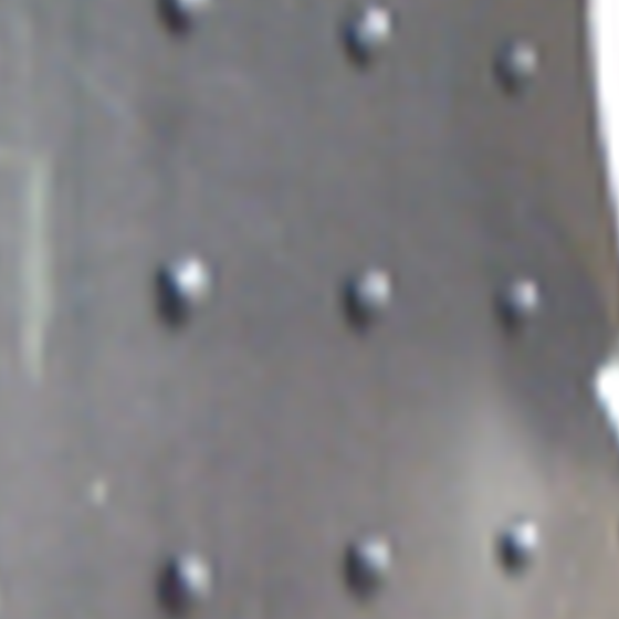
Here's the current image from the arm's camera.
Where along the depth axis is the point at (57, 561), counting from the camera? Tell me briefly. Maybe 11.5 cm.
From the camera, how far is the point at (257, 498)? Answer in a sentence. I'd say 12.7 cm.
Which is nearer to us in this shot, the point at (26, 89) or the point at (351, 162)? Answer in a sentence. The point at (26, 89) is the nearer one.
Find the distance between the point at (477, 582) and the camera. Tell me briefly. Looks like 14.3 cm.
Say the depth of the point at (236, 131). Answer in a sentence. I'd say 12.7 cm.
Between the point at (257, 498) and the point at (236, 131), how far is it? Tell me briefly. Looks like 3.1 cm.
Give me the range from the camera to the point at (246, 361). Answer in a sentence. I'd estimate 12.7 cm.
